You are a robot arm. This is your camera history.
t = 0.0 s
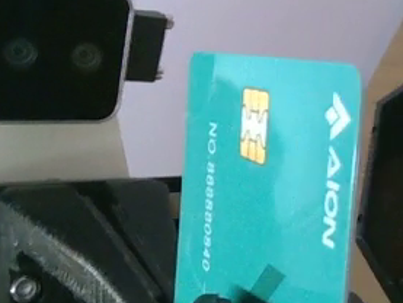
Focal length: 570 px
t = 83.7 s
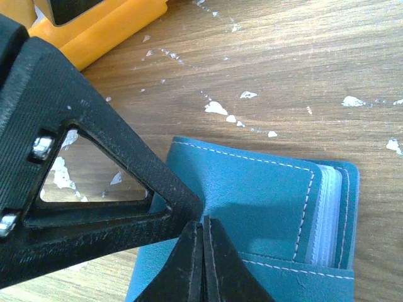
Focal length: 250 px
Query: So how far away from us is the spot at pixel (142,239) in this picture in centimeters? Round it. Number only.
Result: 9
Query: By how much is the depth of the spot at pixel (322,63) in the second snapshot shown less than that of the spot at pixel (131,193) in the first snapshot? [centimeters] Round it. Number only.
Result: 4
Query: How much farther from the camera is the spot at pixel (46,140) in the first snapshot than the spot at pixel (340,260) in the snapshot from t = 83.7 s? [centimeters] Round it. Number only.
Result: 9
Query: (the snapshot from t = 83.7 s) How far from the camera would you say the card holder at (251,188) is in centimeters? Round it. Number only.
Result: 10
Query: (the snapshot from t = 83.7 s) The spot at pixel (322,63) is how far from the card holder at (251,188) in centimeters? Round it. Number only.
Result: 8
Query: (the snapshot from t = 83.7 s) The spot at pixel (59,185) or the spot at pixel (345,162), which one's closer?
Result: spot at pixel (345,162)
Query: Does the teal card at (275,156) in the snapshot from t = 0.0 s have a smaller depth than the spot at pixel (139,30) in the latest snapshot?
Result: Yes.
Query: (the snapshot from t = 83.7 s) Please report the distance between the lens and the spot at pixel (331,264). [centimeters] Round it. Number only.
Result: 9
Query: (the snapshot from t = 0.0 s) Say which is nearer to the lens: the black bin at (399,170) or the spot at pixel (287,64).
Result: spot at pixel (287,64)
